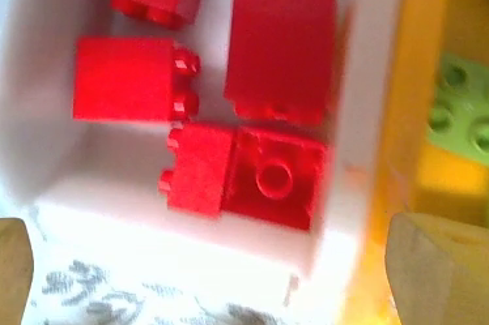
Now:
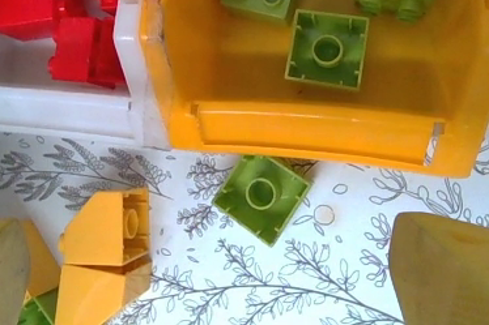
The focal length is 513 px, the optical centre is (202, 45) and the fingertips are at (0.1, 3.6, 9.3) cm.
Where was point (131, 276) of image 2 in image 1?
out of view
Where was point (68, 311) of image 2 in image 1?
out of view
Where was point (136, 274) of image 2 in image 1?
out of view
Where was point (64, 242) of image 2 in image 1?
out of view
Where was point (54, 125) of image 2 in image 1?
[160, 258]
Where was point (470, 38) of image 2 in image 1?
out of view
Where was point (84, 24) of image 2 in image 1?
[217, 138]
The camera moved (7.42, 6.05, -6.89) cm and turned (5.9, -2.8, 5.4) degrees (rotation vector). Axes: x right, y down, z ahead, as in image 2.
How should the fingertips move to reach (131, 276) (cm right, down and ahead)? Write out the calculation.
Same point in image 1: out of view, so can't triangulate
Depth: about 22.4 cm
Right of the camera: about -3.2 cm
Down from the camera: about 10.2 cm
Offset = (right, down, depth) - fingertips = (-3.2, 10.2, 22.4) - (0.1, 3.6, 9.3) = (-3.3, 6.6, 13.1) cm
Would the fingertips close on that exact spot? no
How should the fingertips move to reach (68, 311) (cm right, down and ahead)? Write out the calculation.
Same point in image 1: out of view, so can't triangulate
Depth: about 22.2 cm
Right of the camera: about -5.9 cm
Down from the camera: about 11.7 cm
Offset = (right, down, depth) - fingertips = (-5.9, 11.7, 22.2) - (0.1, 3.6, 9.3) = (-6.0, 8.1, 12.9) cm
Would the fingertips close on that exact spot? no
